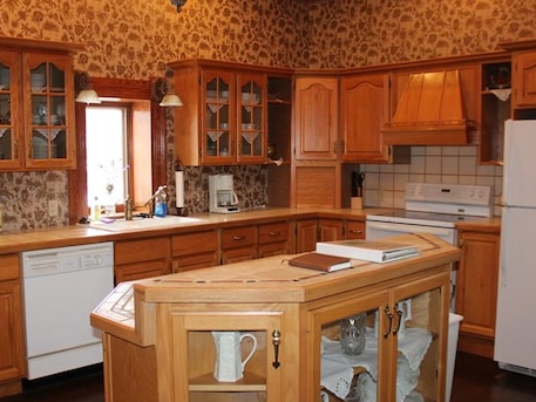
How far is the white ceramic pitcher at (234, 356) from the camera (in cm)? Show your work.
Edges: (234, 331), (234, 382)
True size ≈ 17.3 cm
Apparent size = 382 − 331 = 51 px
Focal length ≈ 640 px
Distance = focal length × true size / apparent size = 640 × 17.3 / 51 = 217.1 cm
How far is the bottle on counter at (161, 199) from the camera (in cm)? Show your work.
Edges: (161, 185), (160, 217)
True size ≈ 25.8 cm
Apparent size = √((161 − 160)² + (217 − 185)²) = 32 px
Distance = focal length × true size / apparent size = 640 × 25.8 / 32 = 516.0 cm
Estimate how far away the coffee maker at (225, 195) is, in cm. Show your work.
Edges: (223, 173), (223, 213)
True size ≈ 34.9 cm
Apparent size = 213 − 173 = 40 px
Distance = focal length × true size / apparent size = 640 × 34.9 / 40 = 558.4 cm
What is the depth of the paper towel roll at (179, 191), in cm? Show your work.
Edges: (179, 170), (180, 208)
True size ≈ 31.7 cm
Apparent size = √((180 − 179)² + (208 − 170)²) = 38 px
Distance = focal length × true size / apparent size = 640 × 31.7 / 38 = 533.9 cm
